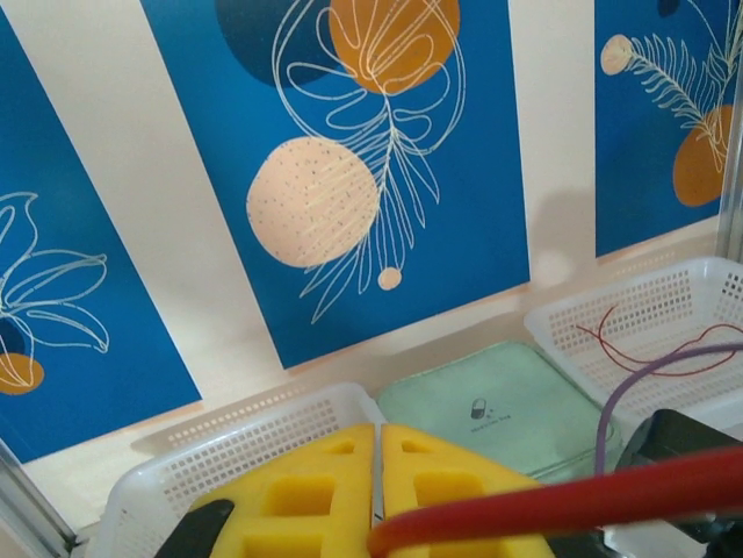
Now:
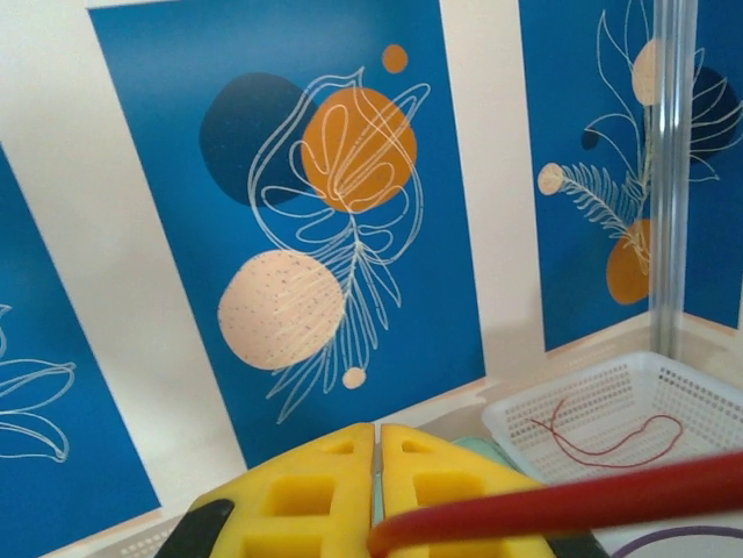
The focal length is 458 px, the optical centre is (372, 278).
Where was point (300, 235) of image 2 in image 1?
[329, 120]
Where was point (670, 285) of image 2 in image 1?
out of view
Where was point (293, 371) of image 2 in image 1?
[326, 269]
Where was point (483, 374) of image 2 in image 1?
[527, 279]
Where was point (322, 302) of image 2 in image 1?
[355, 196]
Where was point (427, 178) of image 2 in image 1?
[471, 53]
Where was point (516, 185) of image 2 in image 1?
[574, 62]
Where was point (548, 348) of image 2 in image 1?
[600, 253]
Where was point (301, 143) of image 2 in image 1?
[328, 11]
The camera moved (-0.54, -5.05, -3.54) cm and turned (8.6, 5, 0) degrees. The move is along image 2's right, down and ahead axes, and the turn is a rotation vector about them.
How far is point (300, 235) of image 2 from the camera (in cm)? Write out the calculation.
In image 1: (329, 120)
Lens distortion: small
Corrected for the turn = (329, 120) rotated by (-8.6, -5, 0) degrees = (291, 192)
Parallax in y = 192 - 235 = -43 px
Pixels from centre = 192 - 278 = -86 px
Depth = (focal length * move down - pixels from centre * move ahead) / parallax = (458 * (-5.05) - (-86) * (-3.54)) / (-43) = (-2312.9 - 304.44) / (-43) = -2617.34 / (-43) = 60.9 cm
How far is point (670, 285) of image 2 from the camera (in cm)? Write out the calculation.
In image 1: out of view, so can't triangulate
Depth by eye ~ 84.9 cm
